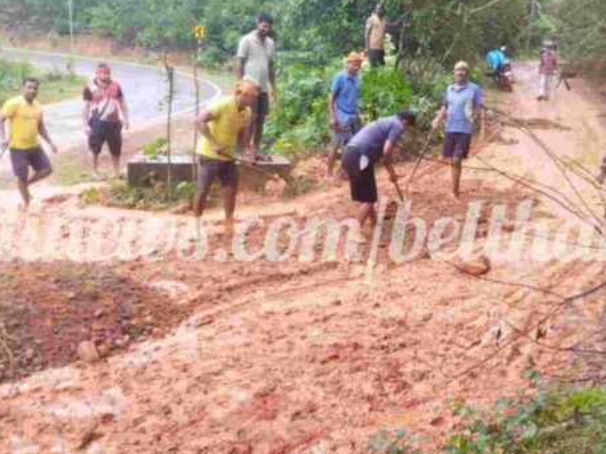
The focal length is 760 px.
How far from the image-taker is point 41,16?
51.7 m

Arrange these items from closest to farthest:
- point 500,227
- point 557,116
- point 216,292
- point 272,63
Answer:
point 216,292
point 500,227
point 272,63
point 557,116

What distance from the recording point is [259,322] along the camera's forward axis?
5.81 meters

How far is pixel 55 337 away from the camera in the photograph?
17.9 feet

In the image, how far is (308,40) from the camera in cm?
1617

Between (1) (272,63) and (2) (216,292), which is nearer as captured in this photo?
(2) (216,292)

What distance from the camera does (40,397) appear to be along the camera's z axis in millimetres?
4824

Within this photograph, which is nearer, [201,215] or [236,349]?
[236,349]

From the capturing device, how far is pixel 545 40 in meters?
17.6

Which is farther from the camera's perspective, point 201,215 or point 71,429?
point 201,215

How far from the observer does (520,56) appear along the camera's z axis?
24682 mm

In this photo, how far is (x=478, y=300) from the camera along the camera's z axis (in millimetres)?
6102

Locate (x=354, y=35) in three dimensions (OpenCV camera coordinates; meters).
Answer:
(1.05, -3.87, 15.31)

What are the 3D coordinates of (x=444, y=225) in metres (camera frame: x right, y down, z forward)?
(1.48, -0.01, 7.90)

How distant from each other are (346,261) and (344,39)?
9488mm

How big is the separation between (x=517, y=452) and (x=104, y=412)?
8.20ft

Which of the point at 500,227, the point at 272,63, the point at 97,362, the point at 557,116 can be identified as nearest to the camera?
the point at 97,362

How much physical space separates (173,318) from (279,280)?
3.70 ft

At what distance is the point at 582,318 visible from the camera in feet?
18.6

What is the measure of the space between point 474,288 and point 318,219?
2259 millimetres

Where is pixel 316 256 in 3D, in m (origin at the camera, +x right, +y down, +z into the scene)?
(0.13, 0.28, 7.24)

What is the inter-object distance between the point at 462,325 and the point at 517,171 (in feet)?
18.1

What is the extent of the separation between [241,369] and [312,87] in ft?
26.5
